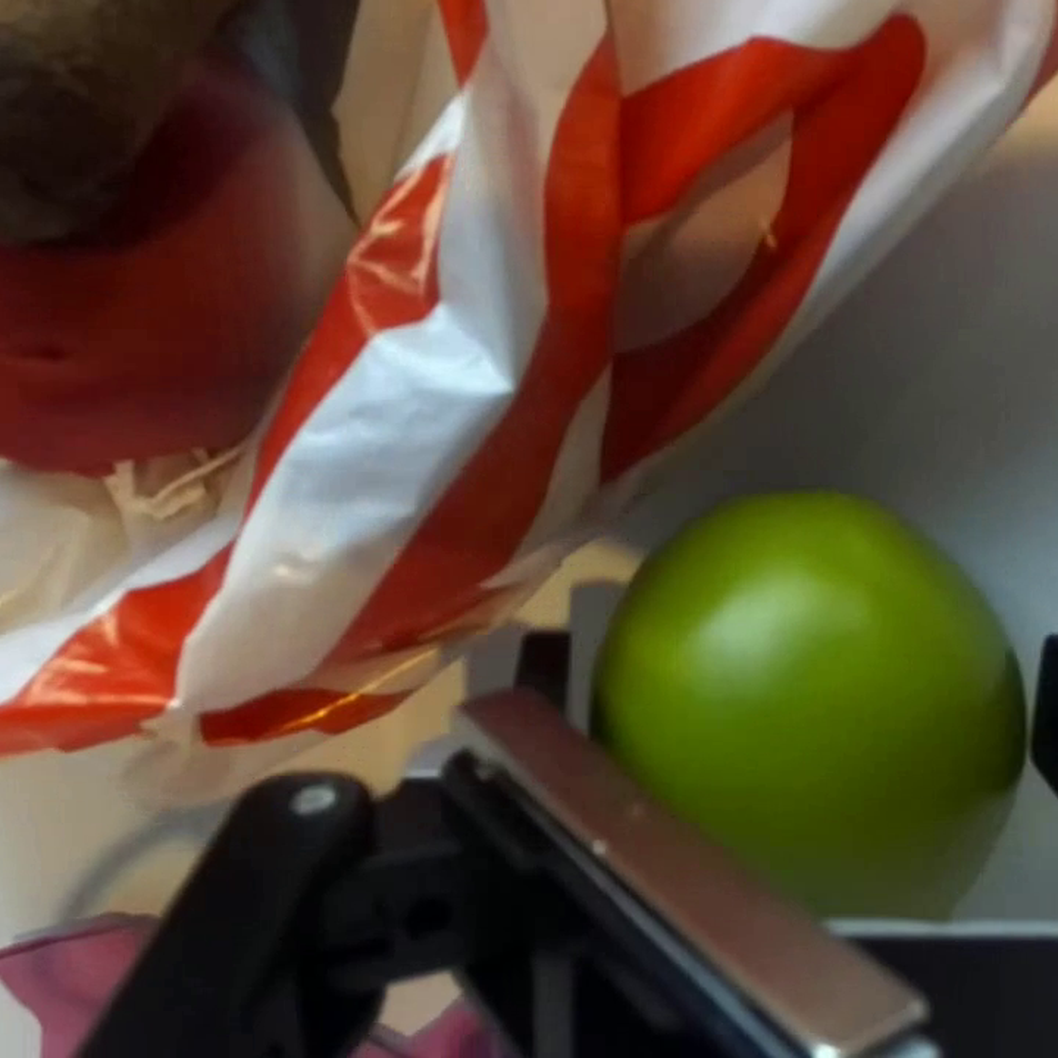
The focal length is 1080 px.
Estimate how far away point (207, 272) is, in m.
0.135
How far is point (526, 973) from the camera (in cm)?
11.4
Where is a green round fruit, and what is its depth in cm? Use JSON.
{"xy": [804, 685], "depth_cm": 12.9}
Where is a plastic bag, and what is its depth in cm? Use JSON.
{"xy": [569, 274], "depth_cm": 11.3}
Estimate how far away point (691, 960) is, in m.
0.082
